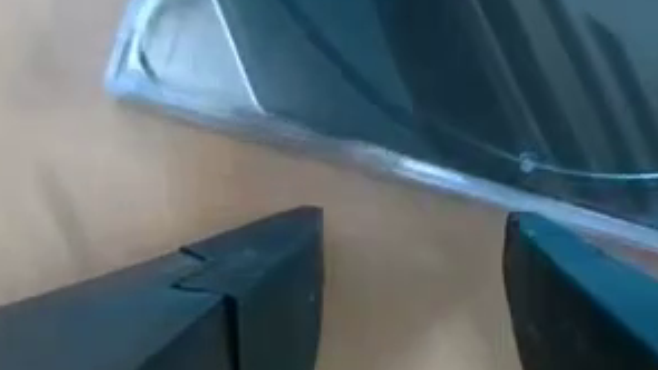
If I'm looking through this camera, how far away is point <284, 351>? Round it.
8 cm, roughly.
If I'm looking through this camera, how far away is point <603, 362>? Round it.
7 cm, roughly.
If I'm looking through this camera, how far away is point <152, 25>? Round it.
10 cm, roughly.
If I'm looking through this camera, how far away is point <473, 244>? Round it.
11 cm, roughly.
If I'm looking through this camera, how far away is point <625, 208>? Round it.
11 cm, roughly.
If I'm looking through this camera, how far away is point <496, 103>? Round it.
11 cm, roughly.
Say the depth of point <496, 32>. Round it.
That's 11 cm.
